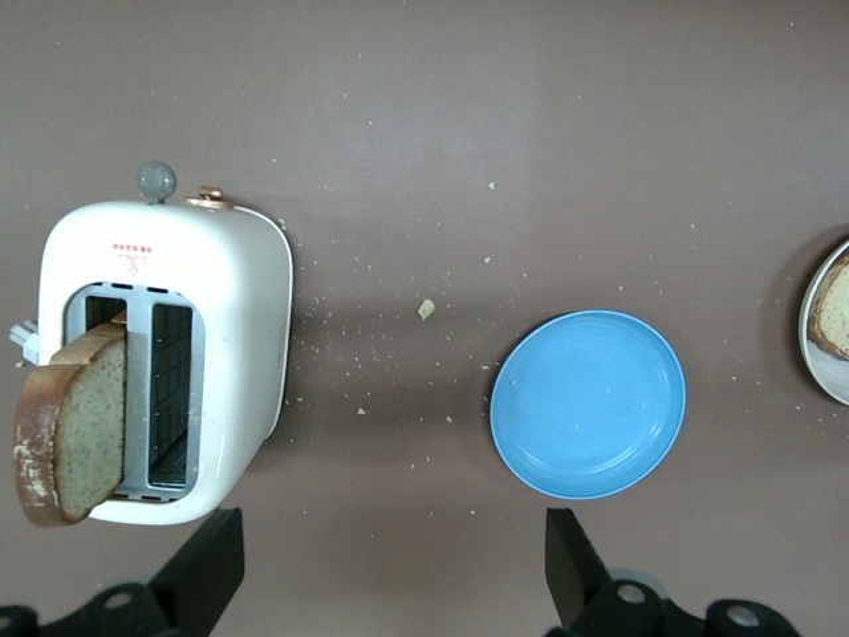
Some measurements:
(1) Where should a highlight box go to cover the white toaster, left or right?
Solution: Left.
(2) Would a sideways shift to the camera's left take the gripper toward or away from the white toaster?
Solution: Toward.
